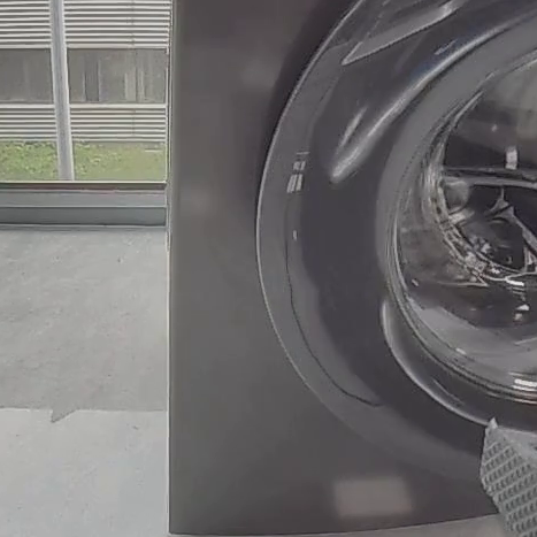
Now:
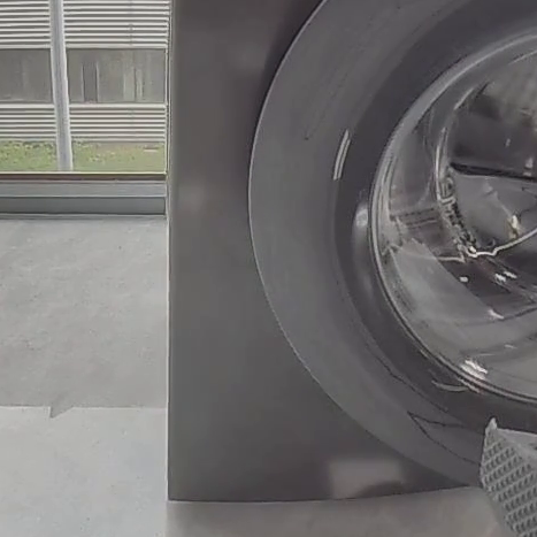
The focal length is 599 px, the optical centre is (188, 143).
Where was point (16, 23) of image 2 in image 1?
[14, 23]
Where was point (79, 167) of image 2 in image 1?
[79, 171]
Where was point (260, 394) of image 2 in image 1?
[266, 427]
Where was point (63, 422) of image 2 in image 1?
[60, 446]
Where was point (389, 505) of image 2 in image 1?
out of view
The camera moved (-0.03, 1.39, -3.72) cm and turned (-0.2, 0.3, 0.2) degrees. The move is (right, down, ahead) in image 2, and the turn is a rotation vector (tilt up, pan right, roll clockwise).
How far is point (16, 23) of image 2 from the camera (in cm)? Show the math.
Same point in image 1: (14, 23)
Lens distortion: too large to triangulate
Depth by eye ≈ 116.2 cm
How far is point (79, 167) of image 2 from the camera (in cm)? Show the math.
Same point in image 1: (79, 171)
Lens distortion: small
Without the rotation = (79, 171) rotated by (0.2, -0.3, -0.2) degrees = (76, 169)
Shift in x = 76 − 79 = -3 px, too small to triangulate
Depth by eye ≈ 129.9 cm
